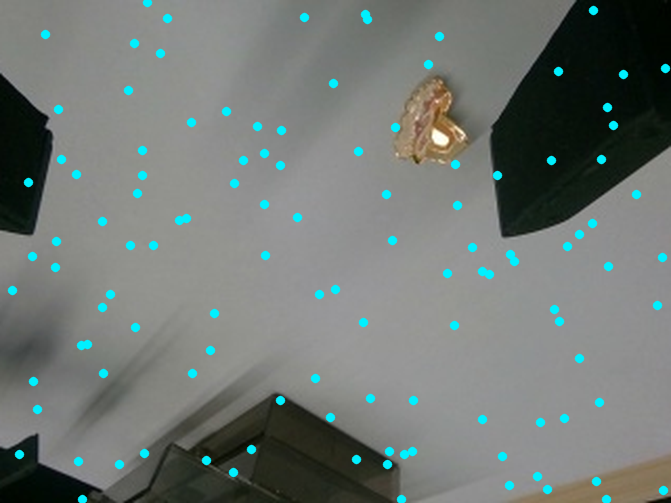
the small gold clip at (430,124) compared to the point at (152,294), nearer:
the small gold clip at (430,124)
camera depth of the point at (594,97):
6.3 centimeters
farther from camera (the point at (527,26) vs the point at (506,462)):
the point at (506,462)
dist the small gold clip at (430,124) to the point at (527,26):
5.2 centimeters
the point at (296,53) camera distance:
20.0 centimeters
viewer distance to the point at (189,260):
28.2 centimeters
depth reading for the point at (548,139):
7.3 centimeters
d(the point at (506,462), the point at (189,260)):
29.1 centimeters
